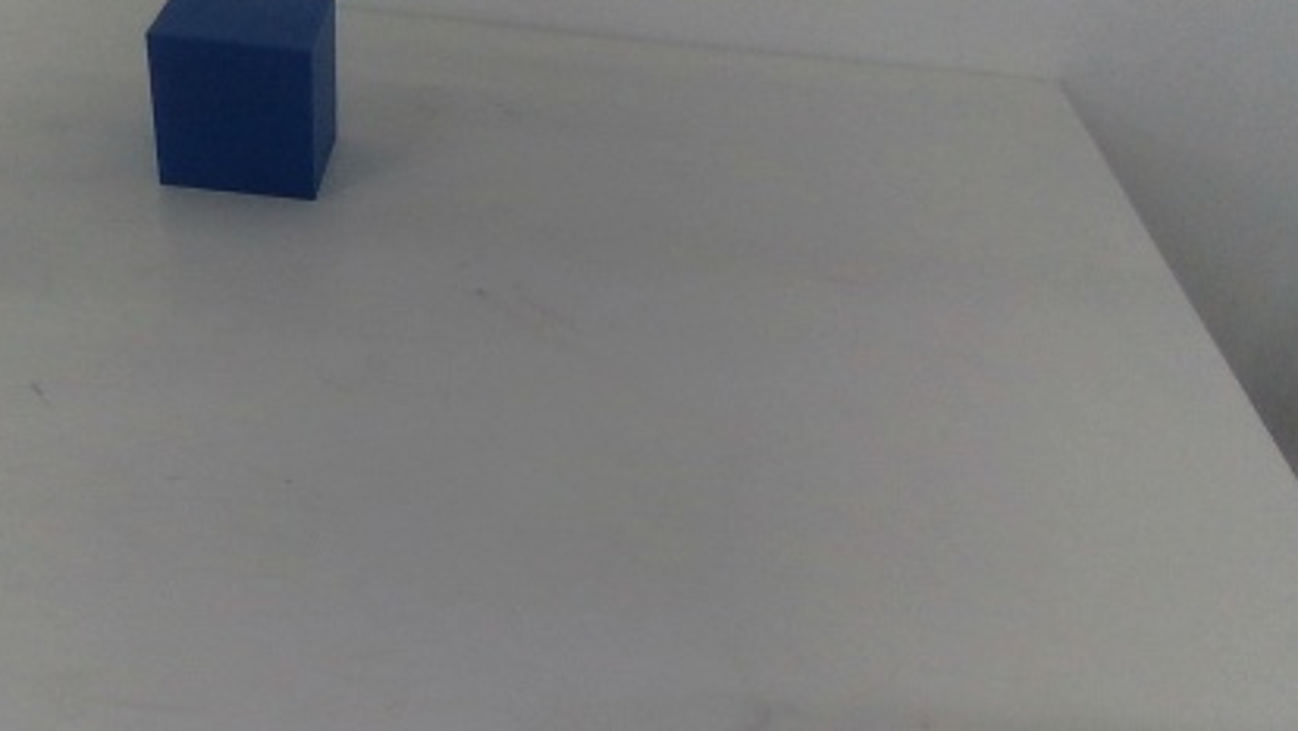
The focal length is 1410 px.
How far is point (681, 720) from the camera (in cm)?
30.8
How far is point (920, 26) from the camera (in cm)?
60.2
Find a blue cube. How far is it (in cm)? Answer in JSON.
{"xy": [242, 39], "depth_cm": 44.1}
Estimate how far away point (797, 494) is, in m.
0.38
